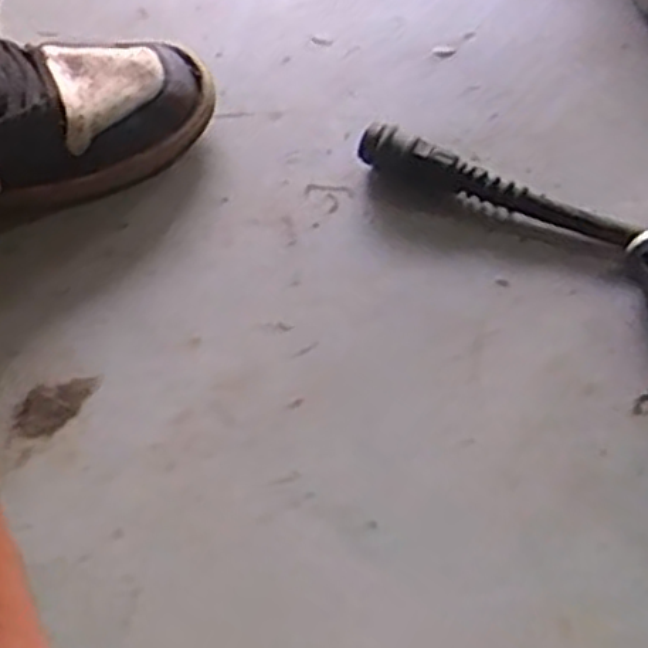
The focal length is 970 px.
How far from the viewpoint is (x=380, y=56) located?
584 mm

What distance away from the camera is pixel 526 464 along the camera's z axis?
1.520 feet

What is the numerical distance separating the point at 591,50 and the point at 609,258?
150 mm

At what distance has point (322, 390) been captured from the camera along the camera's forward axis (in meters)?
0.484

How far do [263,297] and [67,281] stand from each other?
0.105 m

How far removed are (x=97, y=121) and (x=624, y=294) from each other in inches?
11.35

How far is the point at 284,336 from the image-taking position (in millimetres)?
497

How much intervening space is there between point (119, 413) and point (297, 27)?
0.264m

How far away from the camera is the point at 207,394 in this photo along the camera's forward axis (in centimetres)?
48.6

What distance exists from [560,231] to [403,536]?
0.581 feet

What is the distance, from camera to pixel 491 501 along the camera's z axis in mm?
457

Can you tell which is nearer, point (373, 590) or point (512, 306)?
point (373, 590)

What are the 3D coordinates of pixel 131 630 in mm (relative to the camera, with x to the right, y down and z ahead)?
(-82, 126, 437)

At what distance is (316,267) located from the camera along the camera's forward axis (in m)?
0.514

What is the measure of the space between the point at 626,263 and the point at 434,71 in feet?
0.559

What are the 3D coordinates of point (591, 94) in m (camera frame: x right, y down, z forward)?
(0.158, -0.136, 0.566)

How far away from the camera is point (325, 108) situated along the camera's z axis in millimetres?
563

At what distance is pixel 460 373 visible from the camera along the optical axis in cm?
48.7

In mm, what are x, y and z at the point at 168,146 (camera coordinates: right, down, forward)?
(-88, -100, 535)
